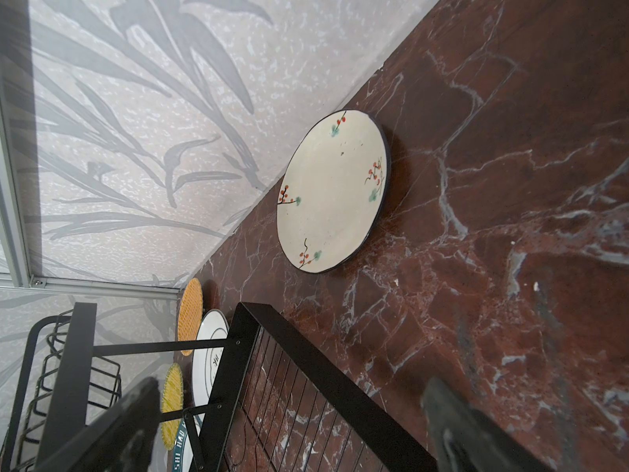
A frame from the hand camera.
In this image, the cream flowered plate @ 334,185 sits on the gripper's right.
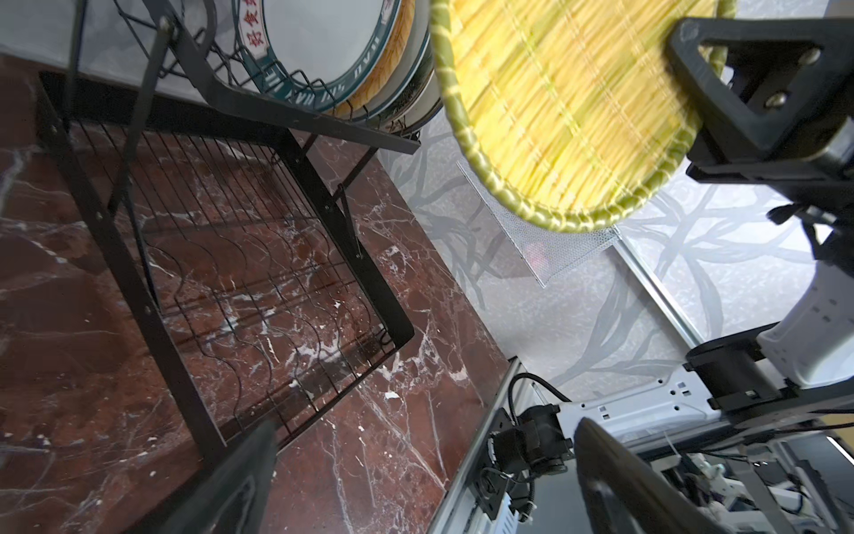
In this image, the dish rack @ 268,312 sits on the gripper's left.
